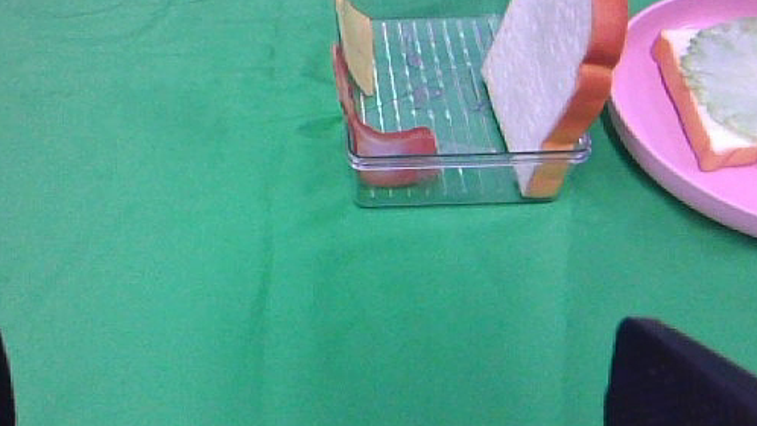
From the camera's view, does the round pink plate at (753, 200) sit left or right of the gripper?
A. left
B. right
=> B
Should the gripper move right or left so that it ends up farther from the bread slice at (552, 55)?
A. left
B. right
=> A
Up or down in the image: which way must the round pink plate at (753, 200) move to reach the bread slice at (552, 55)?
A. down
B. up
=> B
